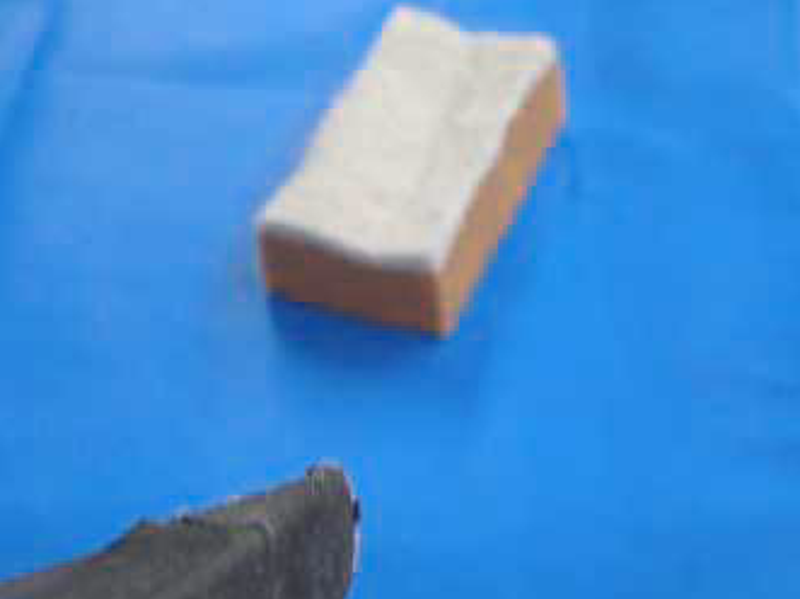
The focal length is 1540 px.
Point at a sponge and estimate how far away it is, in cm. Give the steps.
Position in the image: (416, 167)
Edges: (322, 117), (511, 220)
Span in pixels = √((511 - 322)² + (220 - 117)²) = 215 px
True span ≈ 6.4 cm
Distance = focal length · true span / span in pixels = 1540 · 6.4 / 215 = 45.8 cm
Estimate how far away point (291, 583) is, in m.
0.14
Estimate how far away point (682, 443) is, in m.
0.42
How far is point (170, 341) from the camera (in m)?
0.43
